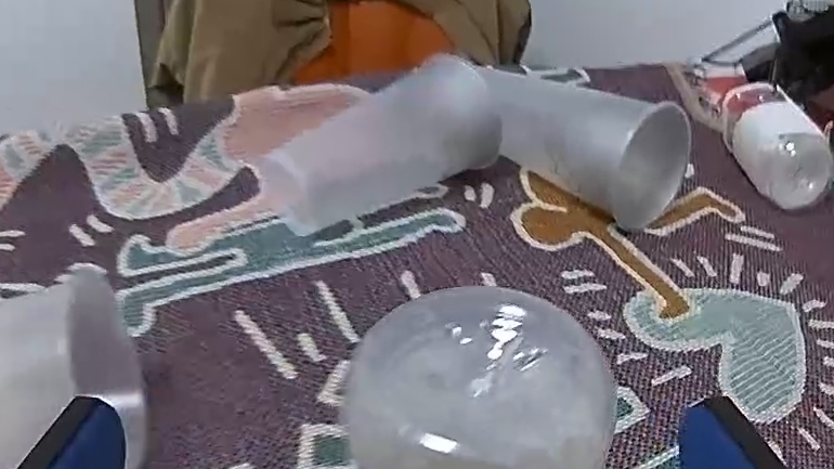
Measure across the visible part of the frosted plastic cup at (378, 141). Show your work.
Actual span ≈ 7.1 cm
Opposite edges: (361, 100), (402, 199)
Span in pixels = sqrt((402 - 361)^2 + (199 - 100)^2) = 107 px
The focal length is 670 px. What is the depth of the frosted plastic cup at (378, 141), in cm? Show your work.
Depth = focal length * actual span / span in pixels = 670 * 7.1 / 107 = 44.5 cm
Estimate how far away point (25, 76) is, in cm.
152.3
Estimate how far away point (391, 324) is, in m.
0.151
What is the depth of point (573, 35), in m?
1.430
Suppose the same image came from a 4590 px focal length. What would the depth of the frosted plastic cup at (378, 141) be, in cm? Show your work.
Depth = focal length * actual span / span in pixels = 4590 * 7.1 / 107 = 304.6 cm
